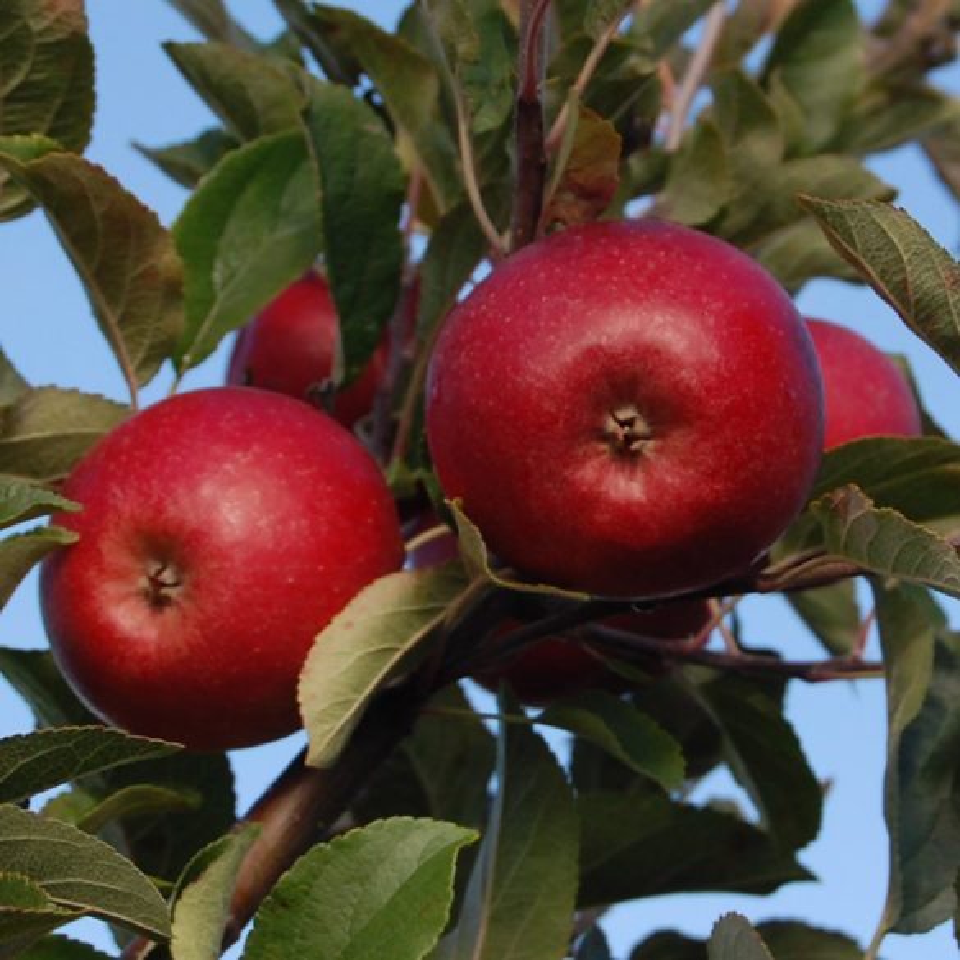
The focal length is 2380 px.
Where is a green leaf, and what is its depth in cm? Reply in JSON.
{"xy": [358, 215], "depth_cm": 54.7}
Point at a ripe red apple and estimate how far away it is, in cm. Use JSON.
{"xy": [627, 411], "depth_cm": 45.0}
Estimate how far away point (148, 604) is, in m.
0.47
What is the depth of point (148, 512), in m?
0.48
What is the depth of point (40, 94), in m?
0.53
